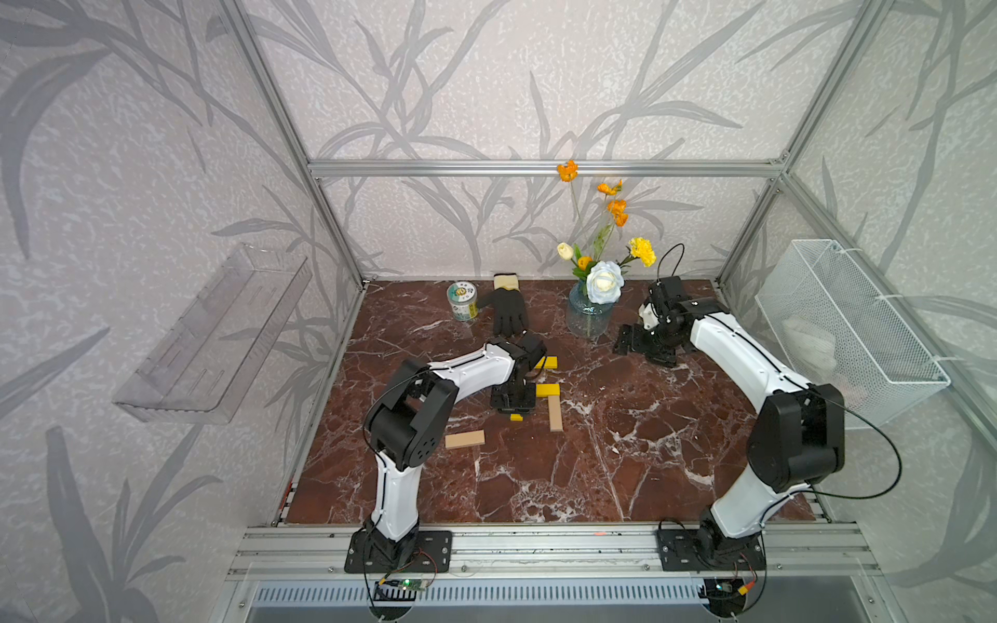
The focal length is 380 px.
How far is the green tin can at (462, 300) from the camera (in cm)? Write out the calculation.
Real size: about 12.1 cm
Endpoints: (459, 280), (466, 321)
Size in pixels = sqrt((466 - 459)^2 + (321 - 280)^2) = 42 px
Distance = focal length * real size / size in pixels = 380 * 12.1 / 42 = 109.5 cm
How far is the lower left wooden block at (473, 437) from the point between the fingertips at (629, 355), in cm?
41.3
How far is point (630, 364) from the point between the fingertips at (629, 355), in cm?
14.8
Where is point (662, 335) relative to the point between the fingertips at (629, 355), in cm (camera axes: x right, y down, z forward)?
2.2, -5.7, -15.6
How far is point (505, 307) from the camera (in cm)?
115.3
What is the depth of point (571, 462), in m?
0.869
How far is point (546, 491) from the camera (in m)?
0.828
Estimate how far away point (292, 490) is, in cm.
85.0
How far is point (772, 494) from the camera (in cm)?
51.6
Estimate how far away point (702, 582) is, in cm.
72.3
